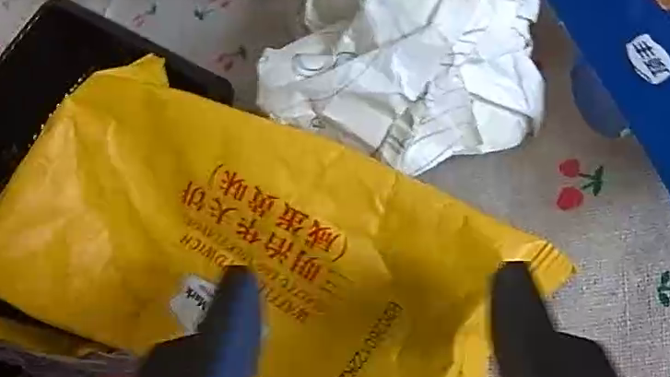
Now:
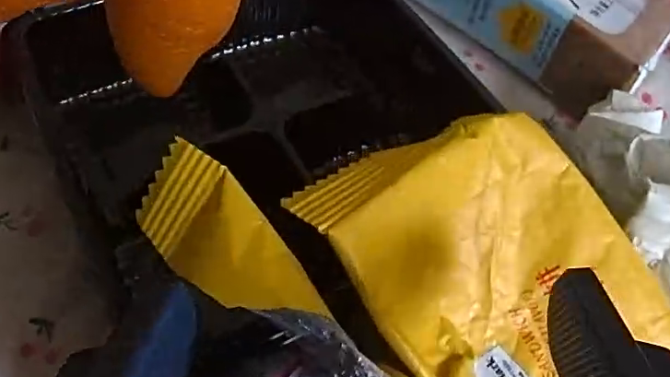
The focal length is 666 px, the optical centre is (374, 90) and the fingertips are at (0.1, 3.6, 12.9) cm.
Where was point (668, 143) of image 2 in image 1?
out of view
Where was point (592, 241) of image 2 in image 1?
[206, 144]
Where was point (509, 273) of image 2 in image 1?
[160, 212]
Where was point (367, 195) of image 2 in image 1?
out of view
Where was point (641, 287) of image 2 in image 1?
[281, 161]
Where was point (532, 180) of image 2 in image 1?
[130, 123]
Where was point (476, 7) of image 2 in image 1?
out of view
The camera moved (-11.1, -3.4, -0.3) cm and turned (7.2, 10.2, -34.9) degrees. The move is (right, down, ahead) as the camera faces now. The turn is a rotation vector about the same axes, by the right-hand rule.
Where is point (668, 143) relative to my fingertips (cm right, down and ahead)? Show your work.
Same point in image 1: out of view, so can't triangulate
Estimated depth ≈ 17.5 cm
Right of the camera ≈ 8.3 cm
Down from the camera ≈ 1.5 cm
Offset = (right, down, depth) - fingertips = (8.3, 1.5, 17.5) - (0.1, 3.6, 12.9) = (8.2, -2.1, 4.6) cm
Would closing now pinch that exact spot? no
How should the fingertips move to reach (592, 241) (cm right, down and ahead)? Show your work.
Same point in image 1: (206, 144)
Lens distortion: large, but it mostly cancels out here
With the camera's turn undone = (206, 144) rotated by (-7.2, -10.2, 34.9) degrees = (51, 79)
Shift in x = 51 - 592 = -541 px
Pixels from centre = 51 - 374 = -323 px
Depth = (focal length * move right - pixels from centre * move ahead) / shift = (666 * (-11.1) - (-323) * (-0.3)) / (-541) = (-7392.6 - 96.9) / (-541) = -7489.5 / (-541) = 13.8 cm
Right of the camera ≈ 4.8 cm
Down from the camera ≈ 3.3 cm
Offset = (right, down, depth) - fingertips = (4.8, 3.3, 13.8) - (0.1, 3.6, 12.9) = (4.7, -0.3, 0.9) cm
Would closing now pinch that exact spot? maybe
